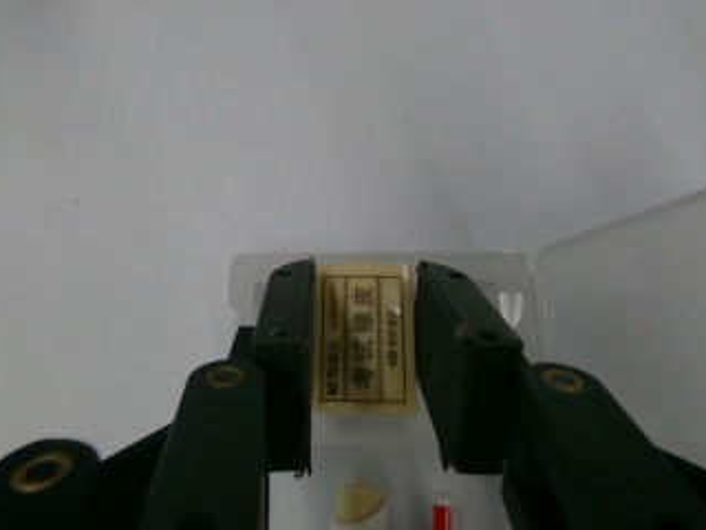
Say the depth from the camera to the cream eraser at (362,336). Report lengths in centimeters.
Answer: 8.9 centimeters
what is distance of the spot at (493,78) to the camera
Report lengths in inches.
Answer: 6.0 inches
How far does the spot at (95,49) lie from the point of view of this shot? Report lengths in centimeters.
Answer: 15.5 centimeters
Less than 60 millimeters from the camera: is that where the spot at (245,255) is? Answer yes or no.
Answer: no
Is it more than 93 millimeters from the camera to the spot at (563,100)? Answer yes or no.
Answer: yes
